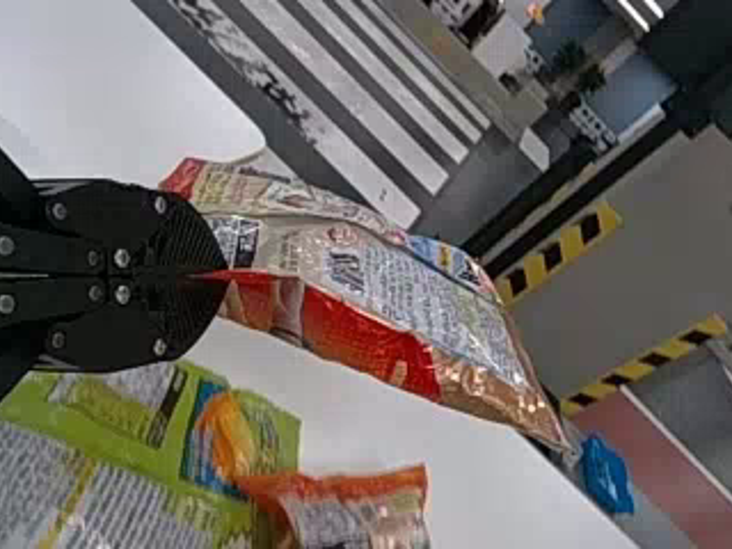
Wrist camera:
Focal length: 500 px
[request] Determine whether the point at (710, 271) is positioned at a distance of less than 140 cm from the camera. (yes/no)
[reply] No
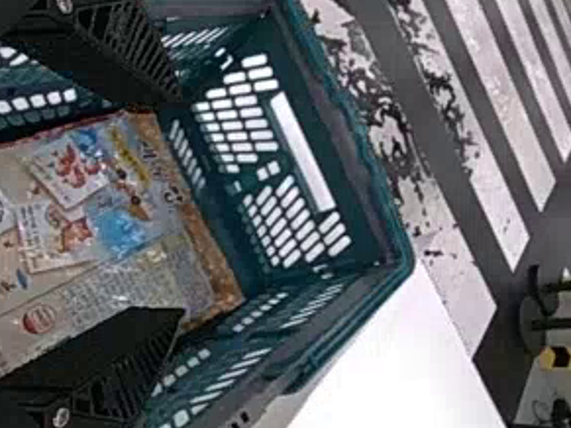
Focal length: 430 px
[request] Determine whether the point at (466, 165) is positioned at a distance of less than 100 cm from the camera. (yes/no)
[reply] No
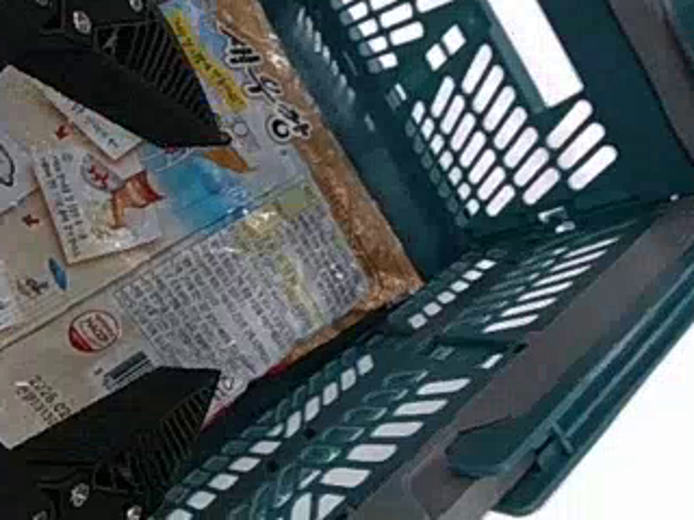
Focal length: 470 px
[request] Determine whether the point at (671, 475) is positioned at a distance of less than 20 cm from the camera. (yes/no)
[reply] No
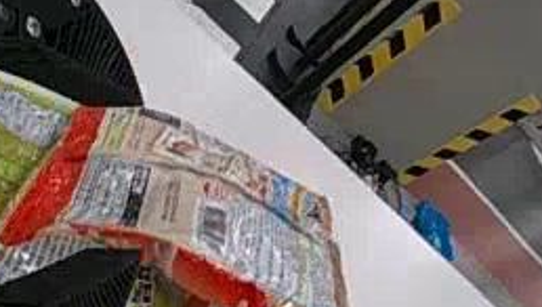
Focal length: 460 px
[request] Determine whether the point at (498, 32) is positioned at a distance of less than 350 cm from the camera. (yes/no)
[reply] Yes
